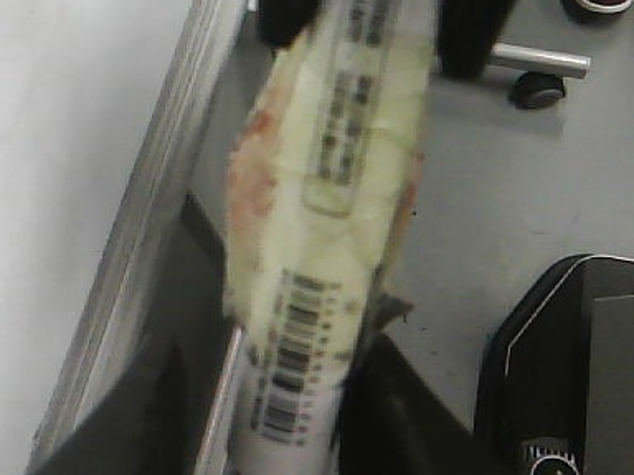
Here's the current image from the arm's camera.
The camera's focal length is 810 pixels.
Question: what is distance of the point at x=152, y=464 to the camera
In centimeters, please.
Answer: 8.6 centimeters

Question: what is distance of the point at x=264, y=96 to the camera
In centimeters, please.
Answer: 10.3 centimeters

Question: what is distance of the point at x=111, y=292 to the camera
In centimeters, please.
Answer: 24.7 centimeters

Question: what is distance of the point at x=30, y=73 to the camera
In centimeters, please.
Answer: 22.8 centimeters

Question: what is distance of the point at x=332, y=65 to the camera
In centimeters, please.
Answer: 9.0 centimeters

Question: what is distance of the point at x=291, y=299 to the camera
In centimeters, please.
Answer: 10.1 centimeters

